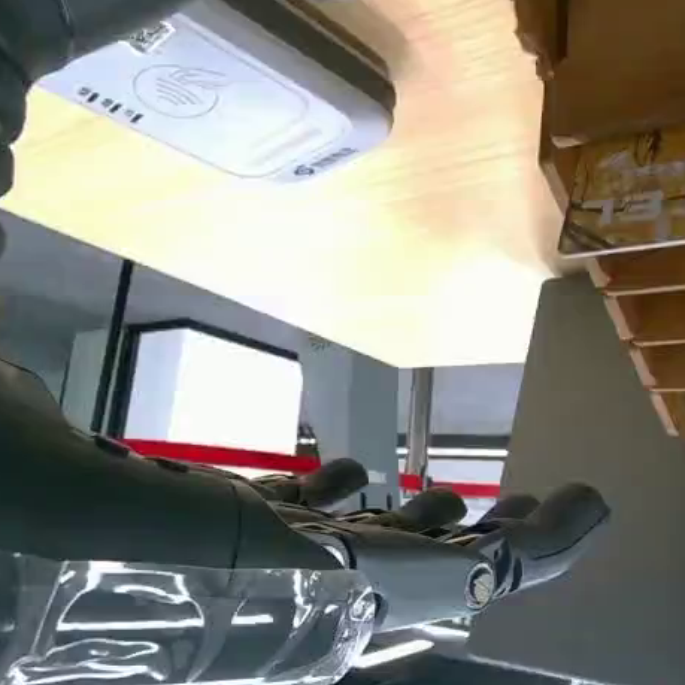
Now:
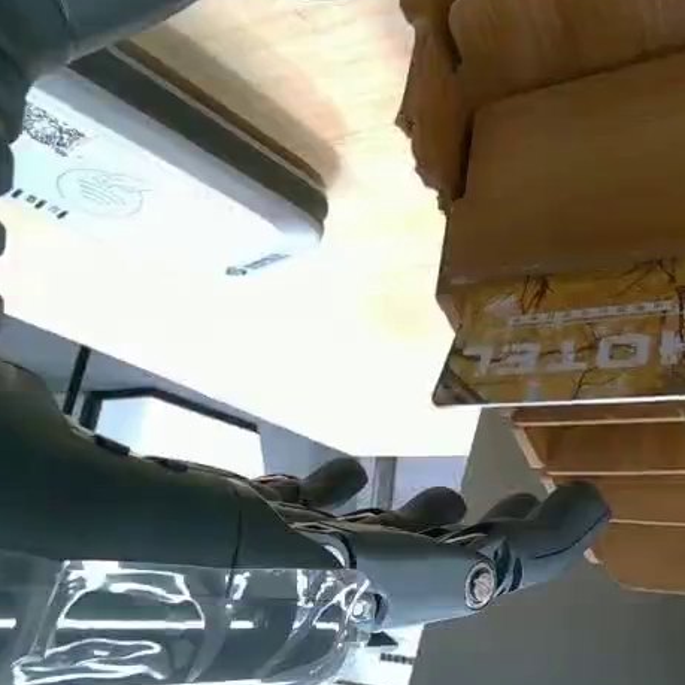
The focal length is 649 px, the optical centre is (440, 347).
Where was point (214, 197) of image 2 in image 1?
[289, 89]
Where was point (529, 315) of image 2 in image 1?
[646, 167]
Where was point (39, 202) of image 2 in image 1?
[114, 105]
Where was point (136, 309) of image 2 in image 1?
[196, 223]
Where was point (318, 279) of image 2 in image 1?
[379, 180]
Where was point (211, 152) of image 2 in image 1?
[285, 41]
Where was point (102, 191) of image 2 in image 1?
[177, 90]
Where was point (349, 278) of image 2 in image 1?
[411, 176]
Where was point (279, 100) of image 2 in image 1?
out of view
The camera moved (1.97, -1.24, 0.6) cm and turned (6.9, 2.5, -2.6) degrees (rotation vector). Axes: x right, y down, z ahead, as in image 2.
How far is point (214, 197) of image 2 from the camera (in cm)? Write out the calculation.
In image 1: (289, 89)
Lens distortion: small
Without the rotation = (289, 89) rotated by (-6.9, -2.5, 2.6) degrees = (275, 167)
Shift in x = 275 − 214 = 61 px
Pixels from centre = 275 − 440 = -165 px
Depth = (focal length × move right − pixels from centre × move ahead) / shift = (649 × 1.97 − (-165) × 0.6) / 61 = (1278.53 − (-99)) / 61 = 1377.53 / 61 = 22.6 cm
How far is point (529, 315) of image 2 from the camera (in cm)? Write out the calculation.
In image 1: (646, 167)
Lens distortion: small
Without the rotation = (646, 167) rotated by (-6.9, -2.5, 2.6) degrees = (616, 259)
Shift in x = 616 − 529 = 87 px
Pixels from centre = 616 − 440 = 176 px
Depth = (focal length × move right − pixels from centre × move ahead) / shift = (649 × 1.97 − 176 × 0.6) / 87 = (1278.53 − 105.6) / 87 = 1172.93 / 87 = 13.5 cm
